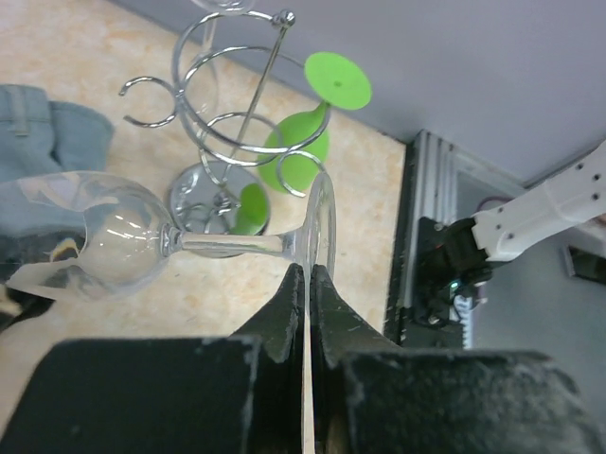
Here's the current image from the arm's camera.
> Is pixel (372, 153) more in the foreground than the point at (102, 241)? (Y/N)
N
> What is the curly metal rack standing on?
The metal rack is standing on a light wooden surface.
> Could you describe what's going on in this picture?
A dark gripper is holding a clear stemmed glass by its base, tilted on its side above a light wooden surface. Behind it stands a curved metal rack with bright green pieces, and some blue-grey fabric lies to the left. Part of a white robot arm shows on the right against a grey background.
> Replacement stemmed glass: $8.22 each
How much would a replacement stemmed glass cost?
$8.22 each
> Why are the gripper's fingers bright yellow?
They're black, not yellow.
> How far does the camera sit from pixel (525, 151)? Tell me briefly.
Around 76.8 cm.
